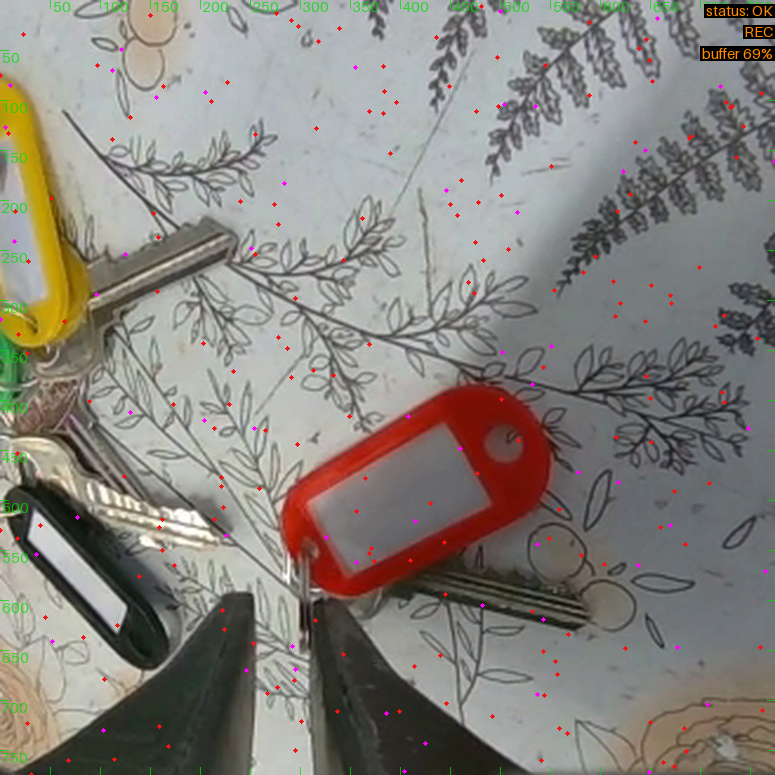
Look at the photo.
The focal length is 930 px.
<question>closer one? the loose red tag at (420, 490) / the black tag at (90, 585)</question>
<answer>loose red tag</answer>
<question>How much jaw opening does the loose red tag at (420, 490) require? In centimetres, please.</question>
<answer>2.2</answer>
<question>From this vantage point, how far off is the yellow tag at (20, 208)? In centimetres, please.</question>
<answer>16.7</answer>
